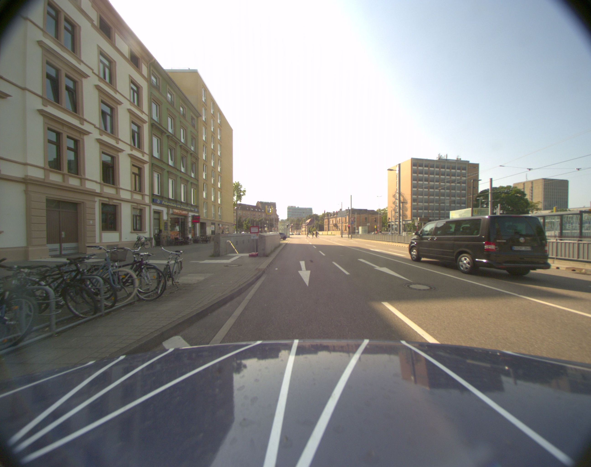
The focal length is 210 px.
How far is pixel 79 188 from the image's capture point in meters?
12.3

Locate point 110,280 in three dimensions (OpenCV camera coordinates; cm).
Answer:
(-362, 86, 403)

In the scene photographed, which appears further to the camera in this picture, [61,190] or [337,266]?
[61,190]

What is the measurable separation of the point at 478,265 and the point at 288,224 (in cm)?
4085

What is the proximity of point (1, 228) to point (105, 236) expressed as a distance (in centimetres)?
502

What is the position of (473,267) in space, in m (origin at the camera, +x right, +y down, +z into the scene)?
(5.61, 1.01, 6.57)

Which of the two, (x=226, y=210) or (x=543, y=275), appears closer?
(x=543, y=275)

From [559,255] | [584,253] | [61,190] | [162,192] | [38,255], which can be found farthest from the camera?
[162,192]

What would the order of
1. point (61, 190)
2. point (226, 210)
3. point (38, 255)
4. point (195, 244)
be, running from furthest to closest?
point (226, 210), point (195, 244), point (61, 190), point (38, 255)

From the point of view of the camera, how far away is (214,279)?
7114 mm

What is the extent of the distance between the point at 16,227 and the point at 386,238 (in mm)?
29692

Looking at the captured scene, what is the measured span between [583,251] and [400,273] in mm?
7563

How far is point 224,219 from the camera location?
123 feet

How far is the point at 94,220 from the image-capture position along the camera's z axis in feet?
43.4

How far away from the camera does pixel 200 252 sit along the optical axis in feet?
55.7

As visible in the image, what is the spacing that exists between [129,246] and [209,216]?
1511cm

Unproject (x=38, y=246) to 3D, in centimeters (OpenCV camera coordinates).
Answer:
(-1284, 52, 1031)

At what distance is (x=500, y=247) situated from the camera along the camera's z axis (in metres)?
5.70

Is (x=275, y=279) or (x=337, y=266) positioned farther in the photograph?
(x=337, y=266)

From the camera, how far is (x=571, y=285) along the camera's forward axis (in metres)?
6.31

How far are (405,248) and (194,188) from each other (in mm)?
25300

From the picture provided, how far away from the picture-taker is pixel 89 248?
12837mm

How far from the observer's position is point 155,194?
20026mm
